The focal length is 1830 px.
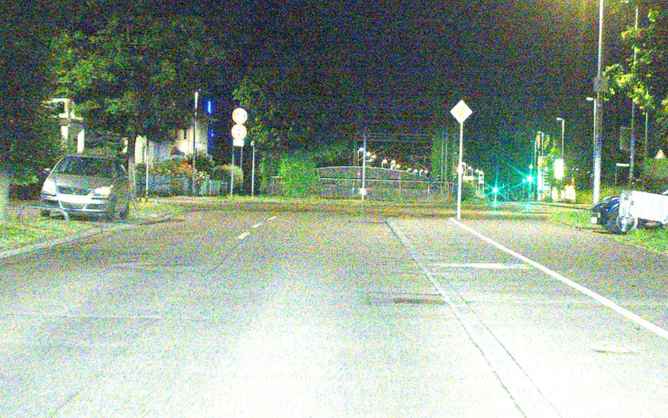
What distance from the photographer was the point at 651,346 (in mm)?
15059

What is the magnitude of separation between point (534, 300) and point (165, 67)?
1148 inches

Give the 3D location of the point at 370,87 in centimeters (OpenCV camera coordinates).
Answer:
(156, -510, 7751)

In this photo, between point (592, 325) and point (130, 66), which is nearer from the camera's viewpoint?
point (592, 325)

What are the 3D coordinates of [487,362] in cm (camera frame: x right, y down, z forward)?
(117, 115, 1388)

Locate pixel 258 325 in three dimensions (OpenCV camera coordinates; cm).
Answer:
(-67, 103, 1639)

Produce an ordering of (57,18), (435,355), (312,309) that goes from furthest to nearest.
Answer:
1. (57,18)
2. (312,309)
3. (435,355)

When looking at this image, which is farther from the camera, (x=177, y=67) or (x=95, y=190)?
(x=177, y=67)

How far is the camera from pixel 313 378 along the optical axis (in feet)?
41.8

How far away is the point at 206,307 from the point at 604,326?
12.9ft

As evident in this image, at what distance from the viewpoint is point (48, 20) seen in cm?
2918

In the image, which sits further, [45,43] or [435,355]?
[45,43]

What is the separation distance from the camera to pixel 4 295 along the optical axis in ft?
61.6

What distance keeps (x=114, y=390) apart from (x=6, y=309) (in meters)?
5.67

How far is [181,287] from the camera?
20.1 m

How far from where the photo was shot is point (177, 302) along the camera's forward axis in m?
18.5

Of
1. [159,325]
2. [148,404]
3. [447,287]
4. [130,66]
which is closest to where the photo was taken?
[148,404]

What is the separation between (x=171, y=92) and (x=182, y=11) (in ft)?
7.76

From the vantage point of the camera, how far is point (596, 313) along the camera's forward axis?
18.2 meters

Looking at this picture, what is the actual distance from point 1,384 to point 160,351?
223cm

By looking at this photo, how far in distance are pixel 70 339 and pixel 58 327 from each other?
0.92m

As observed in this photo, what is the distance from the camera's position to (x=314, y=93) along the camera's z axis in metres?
74.7

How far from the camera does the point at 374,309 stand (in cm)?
1845
